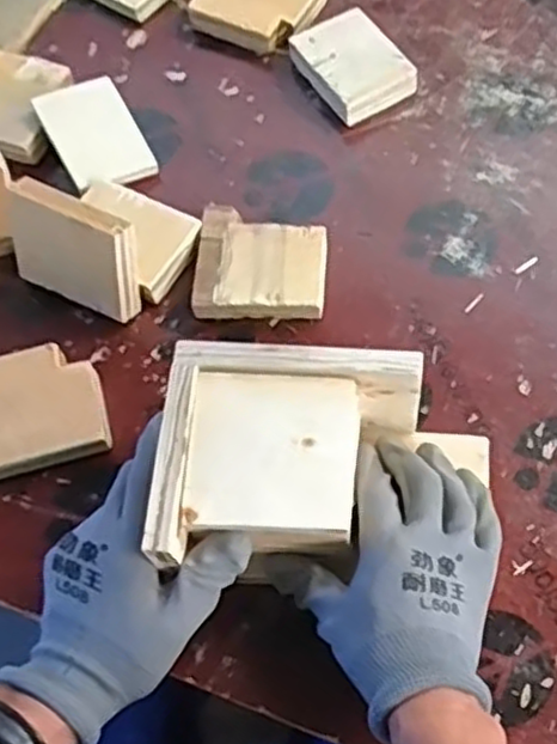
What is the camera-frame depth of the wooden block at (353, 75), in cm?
65.9
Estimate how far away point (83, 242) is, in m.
0.55
